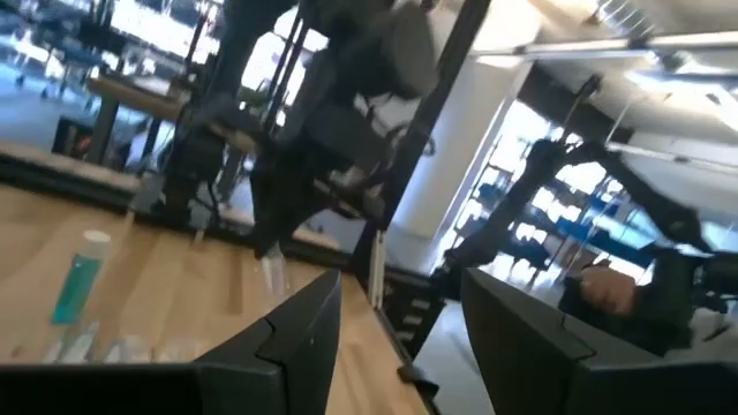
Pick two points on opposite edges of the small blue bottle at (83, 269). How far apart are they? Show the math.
True size ≈ 9.5 cm
Endpoints: (62, 323), (99, 231)
Apparent size = sqrt((99 - 62)^2 + (323 - 231)^2) = 99 px
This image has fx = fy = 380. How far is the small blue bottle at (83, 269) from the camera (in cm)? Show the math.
Depth = focal length * true size / apparent size = 380 * 9.5 / 99 = 36.5 cm
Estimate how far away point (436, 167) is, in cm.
449.9
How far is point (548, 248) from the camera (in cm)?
396.9
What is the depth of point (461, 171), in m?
4.512
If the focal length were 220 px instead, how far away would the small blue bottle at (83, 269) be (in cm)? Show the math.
Depth = focal length * true size / apparent size = 220 * 9.5 / 99 = 21.1 cm
